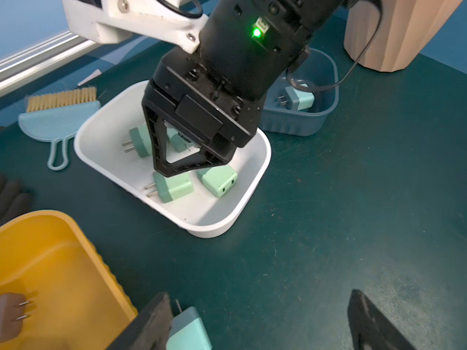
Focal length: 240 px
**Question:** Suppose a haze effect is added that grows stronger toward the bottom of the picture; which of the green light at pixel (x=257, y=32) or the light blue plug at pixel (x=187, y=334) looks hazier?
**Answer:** the light blue plug

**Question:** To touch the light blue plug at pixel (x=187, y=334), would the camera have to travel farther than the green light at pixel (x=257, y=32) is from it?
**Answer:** yes

